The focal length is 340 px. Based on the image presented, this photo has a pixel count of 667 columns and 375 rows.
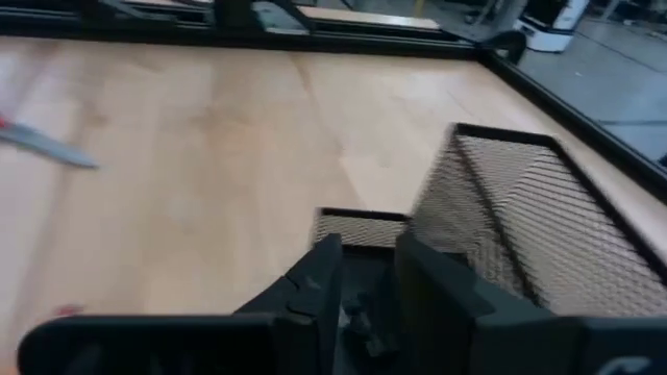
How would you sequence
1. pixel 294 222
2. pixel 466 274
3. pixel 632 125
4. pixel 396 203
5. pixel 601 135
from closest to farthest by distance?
pixel 466 274 → pixel 294 222 → pixel 396 203 → pixel 601 135 → pixel 632 125

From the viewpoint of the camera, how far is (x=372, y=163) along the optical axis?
28.5 centimetres

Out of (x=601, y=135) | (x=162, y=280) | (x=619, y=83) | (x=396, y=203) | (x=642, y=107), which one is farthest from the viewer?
(x=619, y=83)

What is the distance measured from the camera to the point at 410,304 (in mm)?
90

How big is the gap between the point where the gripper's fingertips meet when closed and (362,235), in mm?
86

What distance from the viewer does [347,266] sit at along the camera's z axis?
0.20 m

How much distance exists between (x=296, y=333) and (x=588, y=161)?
1.359ft

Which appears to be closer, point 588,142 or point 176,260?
point 176,260

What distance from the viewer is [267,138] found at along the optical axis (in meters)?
0.28

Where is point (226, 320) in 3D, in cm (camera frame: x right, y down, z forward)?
(-1.1, 1.4, 3.5)

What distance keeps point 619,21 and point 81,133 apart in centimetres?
720.9

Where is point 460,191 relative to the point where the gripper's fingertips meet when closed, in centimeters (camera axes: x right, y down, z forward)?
(4.2, -1.7, 3.2)

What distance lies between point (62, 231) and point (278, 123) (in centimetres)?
17.5

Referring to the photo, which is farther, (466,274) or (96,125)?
(96,125)

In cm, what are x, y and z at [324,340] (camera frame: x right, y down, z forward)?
(-0.2, 3.1, 6.8)

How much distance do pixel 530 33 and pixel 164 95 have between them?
4267 millimetres

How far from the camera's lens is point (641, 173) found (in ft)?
1.10

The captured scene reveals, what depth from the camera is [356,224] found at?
0.19 metres

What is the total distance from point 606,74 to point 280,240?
4.37m

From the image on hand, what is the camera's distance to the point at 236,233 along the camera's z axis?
0.683 feet

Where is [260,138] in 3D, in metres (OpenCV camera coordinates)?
(-0.062, -0.042, 0.281)

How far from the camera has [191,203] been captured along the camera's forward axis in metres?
0.22

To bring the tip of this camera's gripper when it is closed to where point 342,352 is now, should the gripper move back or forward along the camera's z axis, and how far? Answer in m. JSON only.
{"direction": "forward", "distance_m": 0.055}

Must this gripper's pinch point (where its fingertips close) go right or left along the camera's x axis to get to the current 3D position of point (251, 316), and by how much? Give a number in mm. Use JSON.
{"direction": "left", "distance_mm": 20}

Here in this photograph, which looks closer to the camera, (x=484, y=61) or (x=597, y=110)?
(x=484, y=61)

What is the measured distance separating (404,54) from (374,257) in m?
0.36

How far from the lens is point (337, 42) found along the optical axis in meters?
0.43
